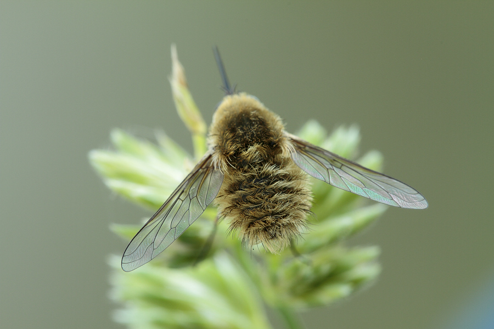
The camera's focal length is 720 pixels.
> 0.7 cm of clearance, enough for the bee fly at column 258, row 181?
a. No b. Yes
a.
